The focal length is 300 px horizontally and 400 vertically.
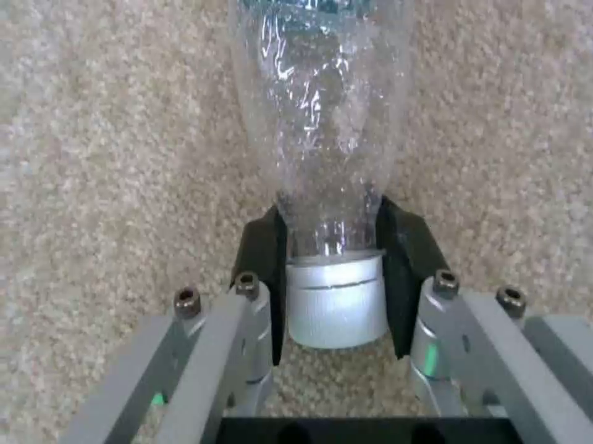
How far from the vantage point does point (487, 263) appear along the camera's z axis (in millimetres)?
137

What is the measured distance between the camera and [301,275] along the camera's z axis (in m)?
0.10

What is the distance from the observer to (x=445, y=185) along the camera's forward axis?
5.51 inches

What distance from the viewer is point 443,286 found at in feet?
0.27

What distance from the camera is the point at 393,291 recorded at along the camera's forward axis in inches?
3.97

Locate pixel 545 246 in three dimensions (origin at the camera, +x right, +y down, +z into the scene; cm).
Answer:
(10.9, 0.8, 13.1)

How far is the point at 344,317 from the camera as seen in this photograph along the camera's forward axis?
0.333 feet

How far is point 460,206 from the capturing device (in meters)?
0.14

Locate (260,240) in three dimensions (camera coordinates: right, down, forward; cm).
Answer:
(-1.3, 0.5, 10.5)

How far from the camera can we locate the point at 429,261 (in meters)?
0.09

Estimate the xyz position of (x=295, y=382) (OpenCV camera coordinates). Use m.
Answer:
(0.000, 0.055, 0.138)

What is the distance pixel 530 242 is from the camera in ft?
0.44
